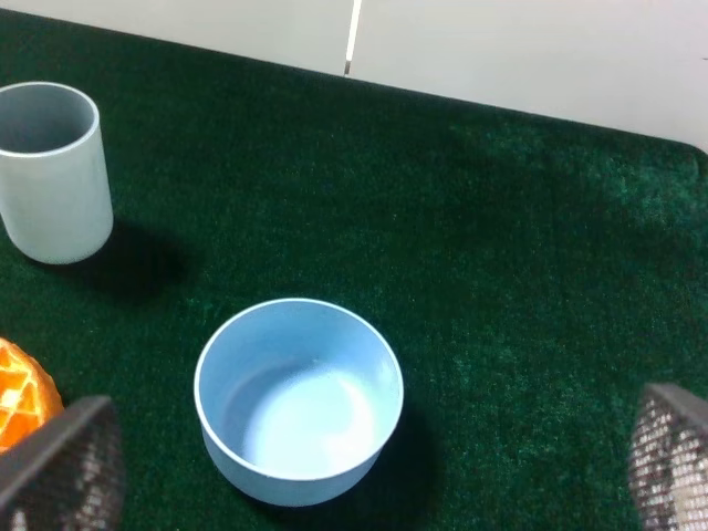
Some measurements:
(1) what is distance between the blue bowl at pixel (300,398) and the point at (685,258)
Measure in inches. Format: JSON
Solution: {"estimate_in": 13.7}
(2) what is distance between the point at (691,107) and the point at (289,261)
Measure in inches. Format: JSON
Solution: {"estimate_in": 17.6}
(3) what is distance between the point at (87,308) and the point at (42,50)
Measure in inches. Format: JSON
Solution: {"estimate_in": 12.5}
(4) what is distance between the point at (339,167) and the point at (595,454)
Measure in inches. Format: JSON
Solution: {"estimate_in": 11.9}
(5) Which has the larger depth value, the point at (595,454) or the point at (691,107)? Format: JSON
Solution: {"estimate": "point at (691,107)"}
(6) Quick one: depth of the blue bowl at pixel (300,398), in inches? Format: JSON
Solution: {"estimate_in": 16.6}
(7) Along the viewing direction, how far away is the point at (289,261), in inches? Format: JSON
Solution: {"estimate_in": 19.6}
